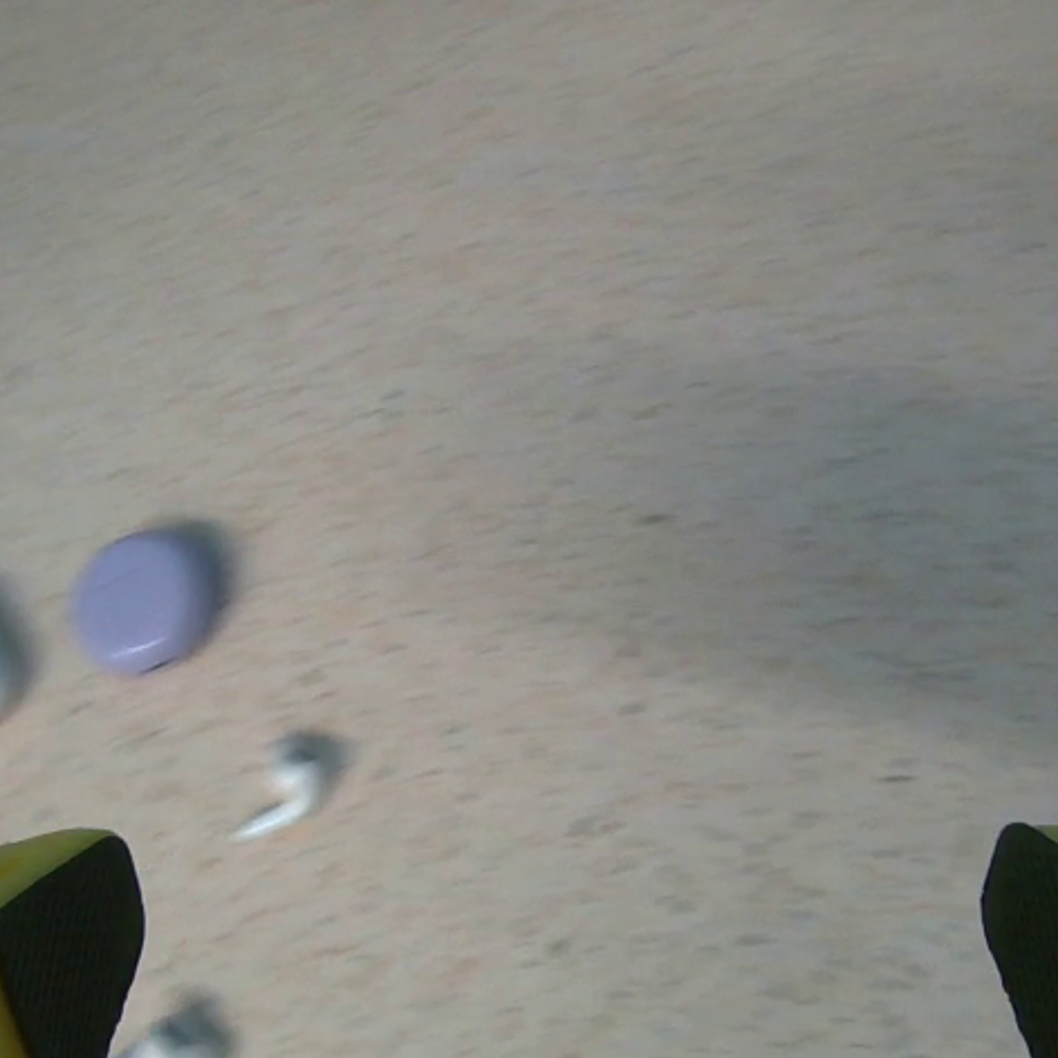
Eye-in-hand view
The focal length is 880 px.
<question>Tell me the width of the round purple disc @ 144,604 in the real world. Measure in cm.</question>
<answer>Roughly 4.6 cm.</answer>
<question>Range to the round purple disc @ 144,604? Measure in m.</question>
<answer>That's 0.281 m.</answer>
